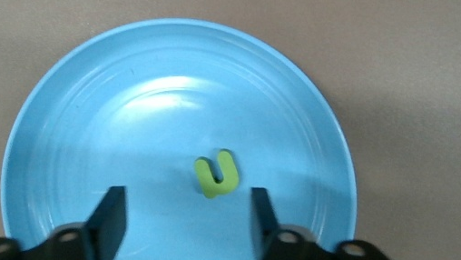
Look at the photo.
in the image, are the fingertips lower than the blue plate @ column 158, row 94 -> Yes.
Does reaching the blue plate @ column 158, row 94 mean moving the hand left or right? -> To reach the blue plate @ column 158, row 94, the hand has to go left.
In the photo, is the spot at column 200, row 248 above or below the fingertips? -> The spot at column 200, row 248 appears below the fingertips in the photo.
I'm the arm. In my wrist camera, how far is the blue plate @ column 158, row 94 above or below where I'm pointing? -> From the hand camera's perspective, the blue plate @ column 158, row 94 is offset from the gripper centerline by 0.051 m up.
